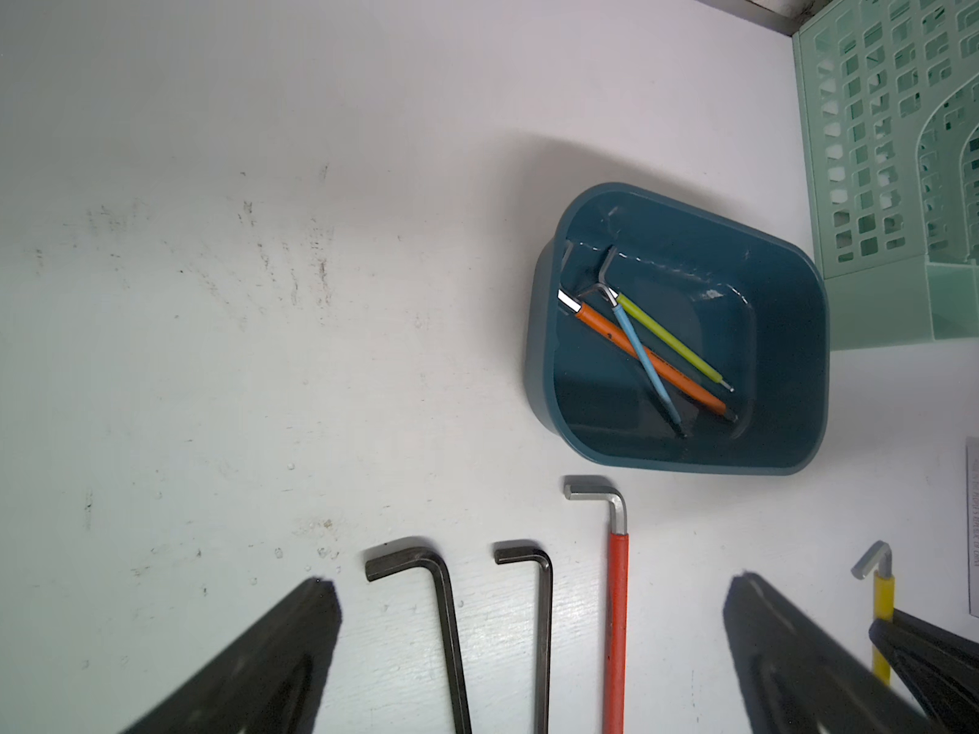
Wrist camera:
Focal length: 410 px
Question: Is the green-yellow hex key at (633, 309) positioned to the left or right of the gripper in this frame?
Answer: For the green-yellow hex key at (633, 309), it's right.

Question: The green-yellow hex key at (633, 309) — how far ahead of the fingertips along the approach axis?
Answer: Estimated 24.5 cm.

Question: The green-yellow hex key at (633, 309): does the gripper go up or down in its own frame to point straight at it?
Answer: The gripper should go down.

